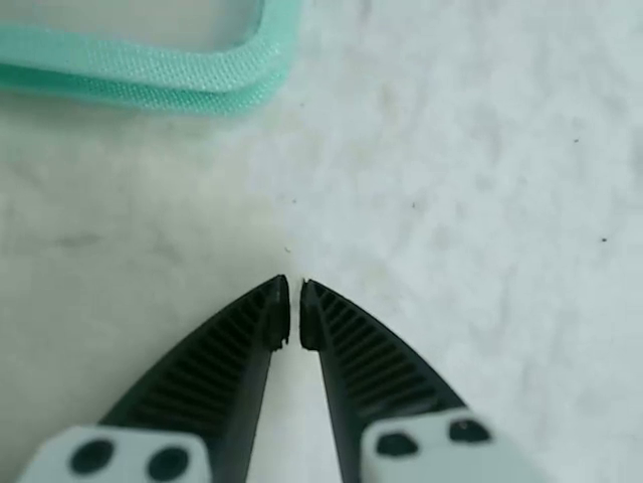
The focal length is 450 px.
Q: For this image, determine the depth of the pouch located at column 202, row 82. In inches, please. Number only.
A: 5.3
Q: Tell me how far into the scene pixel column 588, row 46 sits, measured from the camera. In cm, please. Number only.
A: 16.5
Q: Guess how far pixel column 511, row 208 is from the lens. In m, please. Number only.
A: 0.157
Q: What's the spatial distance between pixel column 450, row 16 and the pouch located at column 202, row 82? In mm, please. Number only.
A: 90
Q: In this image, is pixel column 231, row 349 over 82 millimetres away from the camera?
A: Yep.
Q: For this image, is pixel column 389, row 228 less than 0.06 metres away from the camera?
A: Nope.
